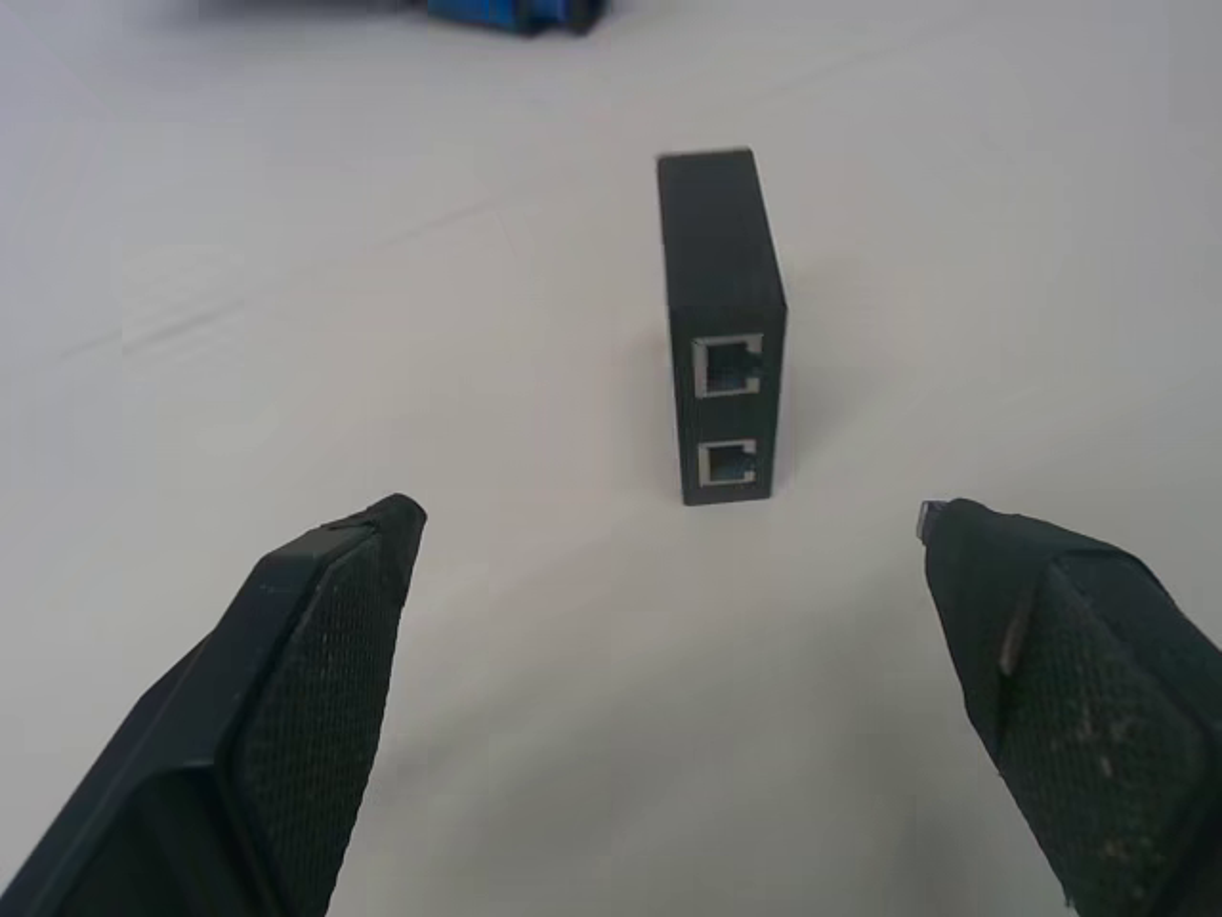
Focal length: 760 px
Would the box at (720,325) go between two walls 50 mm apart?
Yes

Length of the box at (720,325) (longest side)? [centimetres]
It's 7.4 cm long.

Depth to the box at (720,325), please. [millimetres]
133 mm.

